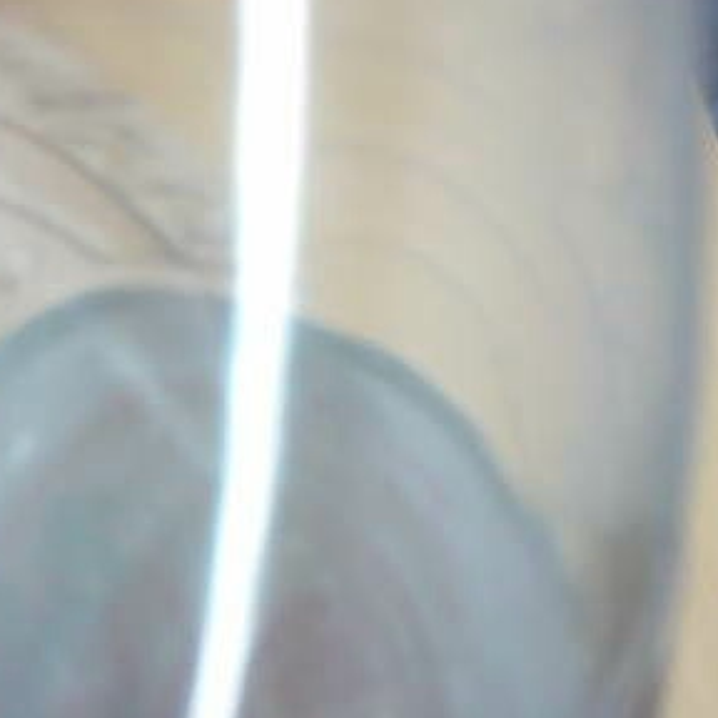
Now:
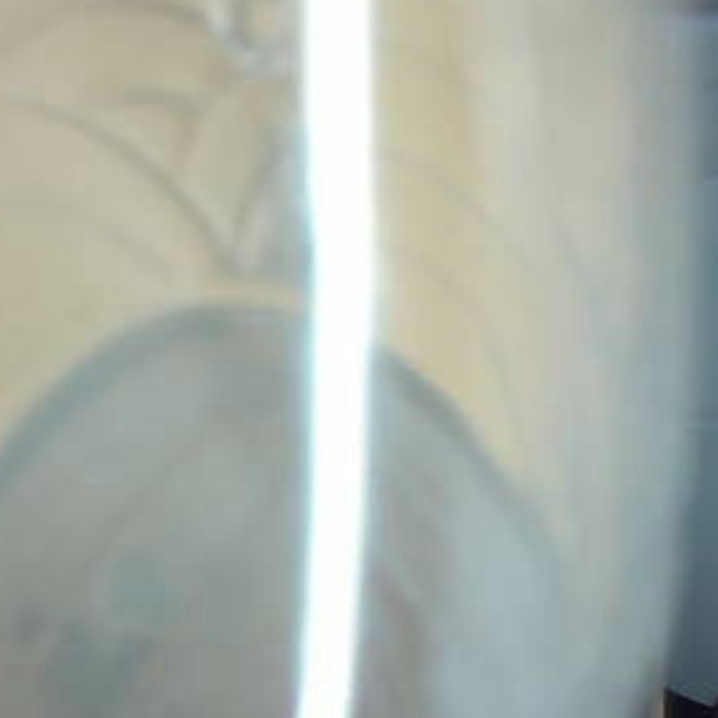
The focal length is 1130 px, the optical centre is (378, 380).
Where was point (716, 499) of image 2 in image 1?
out of view
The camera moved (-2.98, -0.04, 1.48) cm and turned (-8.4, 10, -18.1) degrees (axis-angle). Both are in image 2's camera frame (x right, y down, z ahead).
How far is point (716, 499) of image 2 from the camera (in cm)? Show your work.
Match in image 1: out of view, so can't triangulate
Estimated depth ≈ 173.2 cm
